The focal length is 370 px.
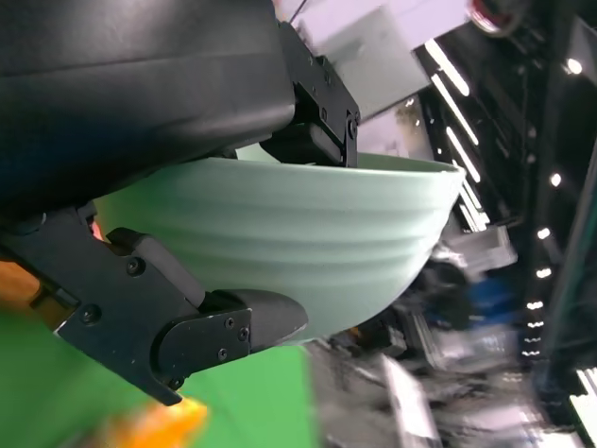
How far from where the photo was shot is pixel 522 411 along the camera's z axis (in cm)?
477.4

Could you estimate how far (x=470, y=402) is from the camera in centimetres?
433.1

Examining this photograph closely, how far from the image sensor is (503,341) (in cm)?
523.7

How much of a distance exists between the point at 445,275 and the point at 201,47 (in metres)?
2.085

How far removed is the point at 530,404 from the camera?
16.093 ft

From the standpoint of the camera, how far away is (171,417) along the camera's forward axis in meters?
0.325

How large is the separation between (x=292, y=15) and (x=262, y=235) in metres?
1.929

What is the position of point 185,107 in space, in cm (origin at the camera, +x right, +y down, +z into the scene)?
(-1.9, -1.9, 6.1)

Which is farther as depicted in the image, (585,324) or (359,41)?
(585,324)

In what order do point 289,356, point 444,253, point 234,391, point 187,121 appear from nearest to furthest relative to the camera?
point 187,121
point 234,391
point 289,356
point 444,253

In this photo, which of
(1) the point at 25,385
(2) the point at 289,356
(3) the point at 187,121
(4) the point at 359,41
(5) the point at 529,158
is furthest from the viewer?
(5) the point at 529,158

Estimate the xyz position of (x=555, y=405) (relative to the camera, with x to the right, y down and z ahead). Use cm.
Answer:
(351.6, 248.6, 493.0)

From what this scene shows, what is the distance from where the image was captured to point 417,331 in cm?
337.4

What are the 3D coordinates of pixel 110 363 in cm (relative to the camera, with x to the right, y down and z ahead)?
(-3.7, 2.7, 7.2)

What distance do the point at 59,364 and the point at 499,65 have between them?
5.469 metres

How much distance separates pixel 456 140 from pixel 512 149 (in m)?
0.776

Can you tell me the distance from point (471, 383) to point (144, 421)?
5.028 m

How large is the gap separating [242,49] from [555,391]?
6.543 metres

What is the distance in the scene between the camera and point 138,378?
0.251 ft

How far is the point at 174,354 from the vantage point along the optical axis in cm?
8.0

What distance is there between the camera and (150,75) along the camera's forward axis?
0.186ft

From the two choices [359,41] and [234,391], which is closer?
[234,391]
